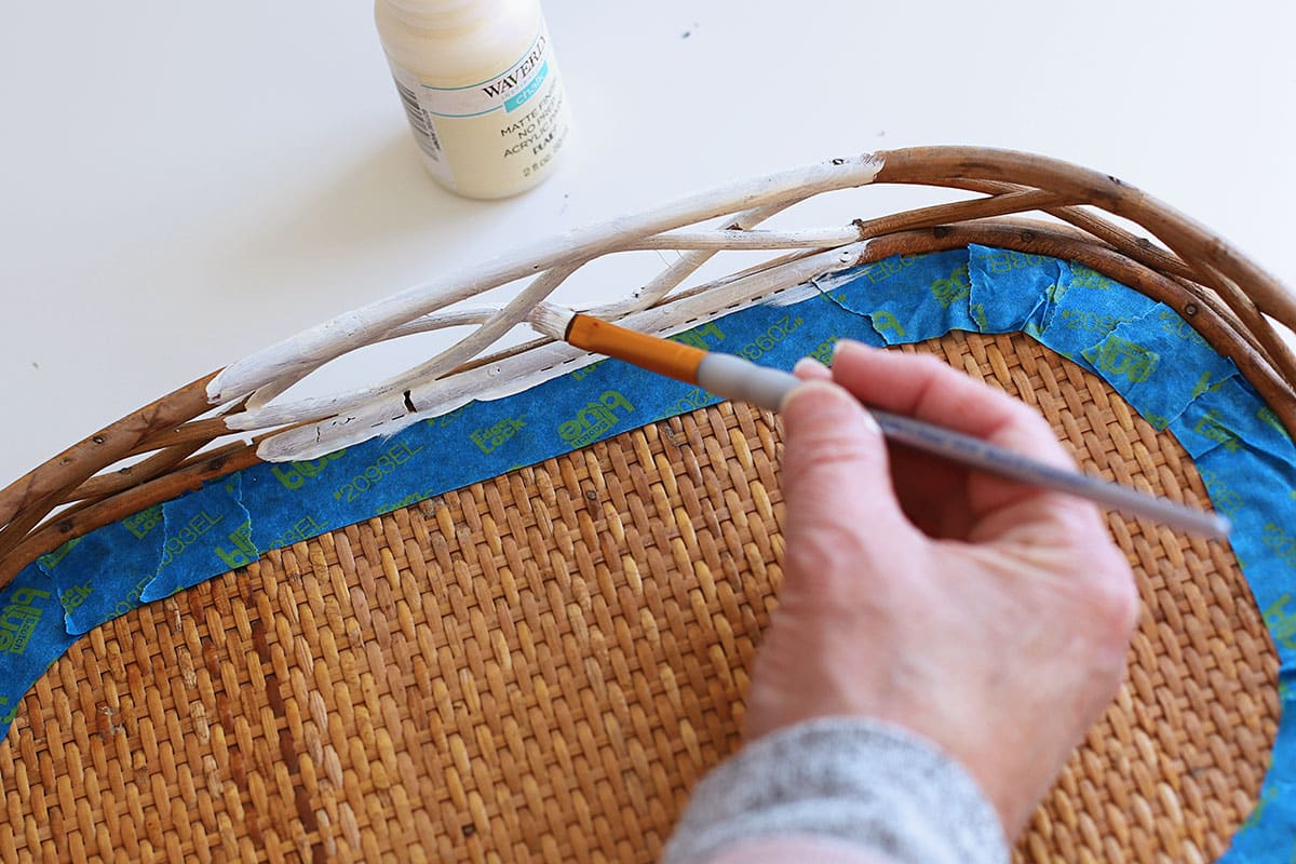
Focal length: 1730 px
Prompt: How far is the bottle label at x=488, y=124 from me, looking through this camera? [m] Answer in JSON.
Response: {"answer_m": 0.44}

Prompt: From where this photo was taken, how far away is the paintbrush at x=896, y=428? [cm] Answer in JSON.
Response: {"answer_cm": 33}

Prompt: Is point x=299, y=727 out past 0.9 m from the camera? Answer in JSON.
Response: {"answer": false}

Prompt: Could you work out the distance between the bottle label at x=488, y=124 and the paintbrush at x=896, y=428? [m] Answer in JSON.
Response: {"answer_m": 0.16}

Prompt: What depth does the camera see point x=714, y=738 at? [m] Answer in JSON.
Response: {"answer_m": 0.35}

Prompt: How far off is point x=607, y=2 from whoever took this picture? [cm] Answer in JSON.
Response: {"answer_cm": 51}

